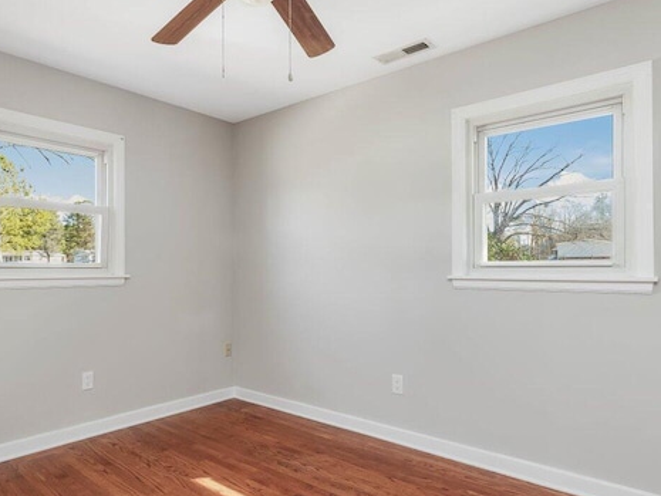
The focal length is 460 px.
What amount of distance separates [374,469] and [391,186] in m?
1.82

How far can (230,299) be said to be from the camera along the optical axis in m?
4.22

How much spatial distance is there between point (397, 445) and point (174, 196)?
100 inches

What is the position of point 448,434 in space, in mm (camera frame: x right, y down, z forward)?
(735, 1178, 2942)

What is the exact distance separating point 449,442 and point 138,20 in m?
3.07

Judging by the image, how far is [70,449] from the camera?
2.81m

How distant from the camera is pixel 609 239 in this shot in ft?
8.52

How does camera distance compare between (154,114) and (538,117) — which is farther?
(154,114)

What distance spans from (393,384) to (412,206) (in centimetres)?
122

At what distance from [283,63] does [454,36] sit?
1045 millimetres

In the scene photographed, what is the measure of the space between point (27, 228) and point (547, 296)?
322 cm

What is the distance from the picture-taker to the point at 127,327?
3.36 meters

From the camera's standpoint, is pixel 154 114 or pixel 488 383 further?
pixel 154 114

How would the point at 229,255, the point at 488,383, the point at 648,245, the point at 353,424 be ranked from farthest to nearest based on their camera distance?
the point at 229,255, the point at 353,424, the point at 488,383, the point at 648,245

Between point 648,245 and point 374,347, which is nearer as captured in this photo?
point 648,245

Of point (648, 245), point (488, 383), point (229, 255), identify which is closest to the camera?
point (648, 245)

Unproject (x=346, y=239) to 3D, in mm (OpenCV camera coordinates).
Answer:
(105, -58, 3480)

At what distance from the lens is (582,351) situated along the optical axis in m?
2.54

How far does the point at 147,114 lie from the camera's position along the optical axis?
358 centimetres

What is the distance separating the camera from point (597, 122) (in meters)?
2.68

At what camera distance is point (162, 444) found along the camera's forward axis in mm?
2970

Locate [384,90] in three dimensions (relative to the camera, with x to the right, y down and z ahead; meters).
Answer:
(0.36, -1.09, 3.34)

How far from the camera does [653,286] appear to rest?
2.36 meters
